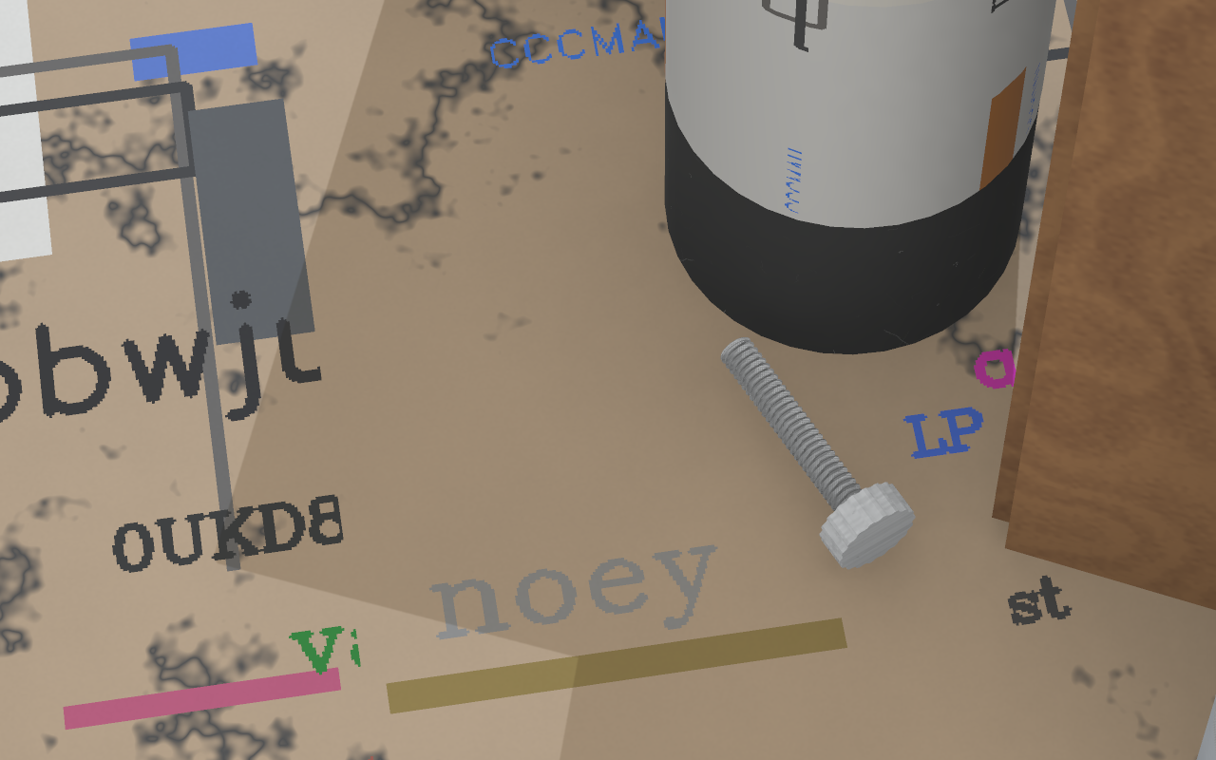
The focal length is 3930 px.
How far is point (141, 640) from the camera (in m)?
0.621
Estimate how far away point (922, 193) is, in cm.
60.4
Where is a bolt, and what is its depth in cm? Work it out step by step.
Pixel: (854, 507)
Edge pixels: (730, 343), (886, 551)
Span in the image = sqrt((886 - 730)^2 + (551 - 343)^2) = 260 px
Real span: about 4.3 cm
Depth = focal length * real span / span in the image = 3930 * 4.3 / 260 = 65.0 cm
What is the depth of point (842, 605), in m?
0.623
